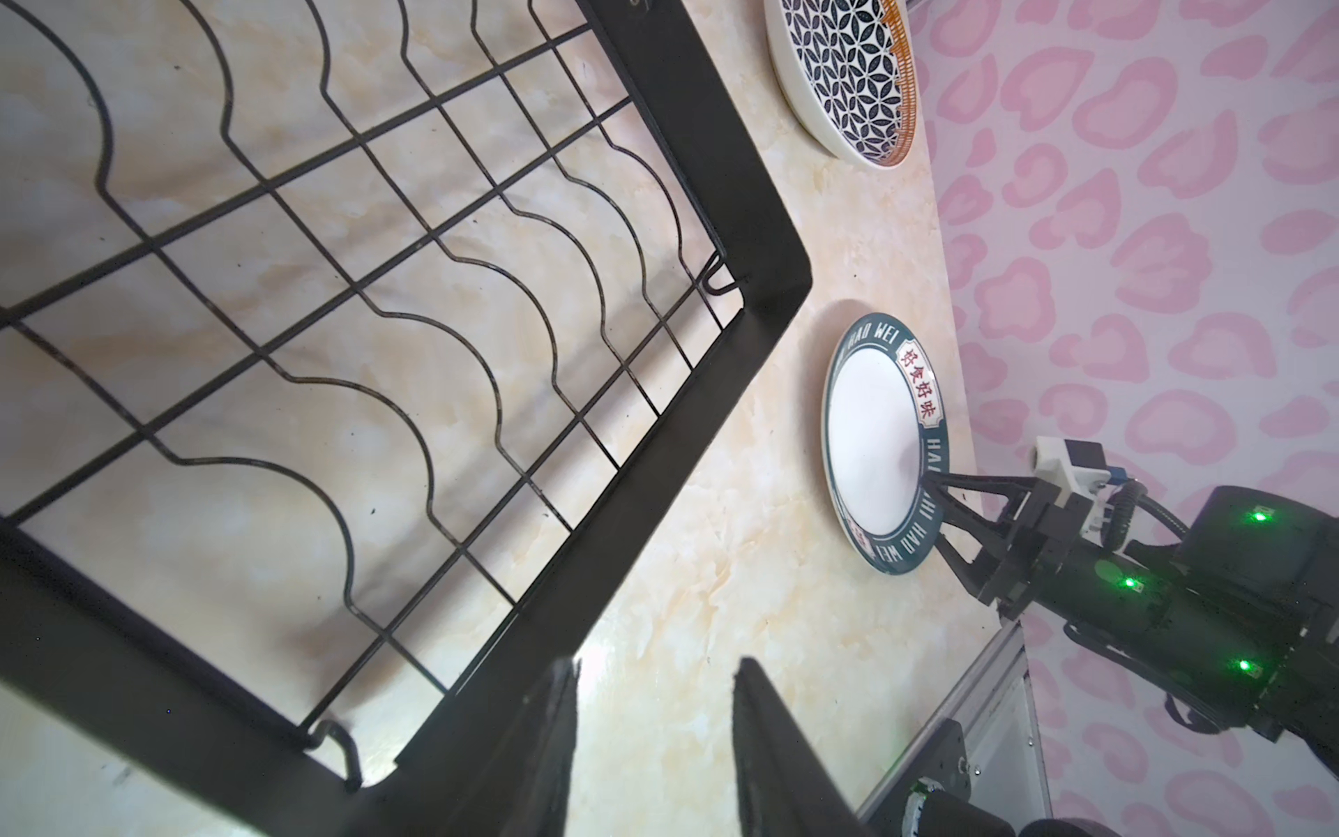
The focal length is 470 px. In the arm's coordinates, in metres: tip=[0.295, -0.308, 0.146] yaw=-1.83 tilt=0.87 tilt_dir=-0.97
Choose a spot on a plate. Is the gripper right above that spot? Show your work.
Plate: at (886, 425)
Going straight down, the gripper lands at: (469, 587)
Error right in the picture ≈ 0.356 m
Error up in the picture ≈ 0.091 m
Picture right, in the arm's axes = (cos(yaw), sin(yaw)) = (cos(-1.83), sin(-1.83)) = (-0.256, -0.967)
Picture up, in the arm's axes = (-sin(yaw), cos(yaw)) = (0.967, -0.256)
Move = error right · picture right + error up · picture up = 0.356 · (-0.256, -0.967) + 0.091 · (0.967, -0.256) = (-0.003, -0.368) m
Target = tip + move = (0.295, -0.308) + (-0.003, -0.368) = (0.292, -0.676) m
Distance to move = √((-0.003)² + (-0.368)²) = 0.368 m
Lined up (within 0.02 m)? 0.368 ≥ 0.02, so no
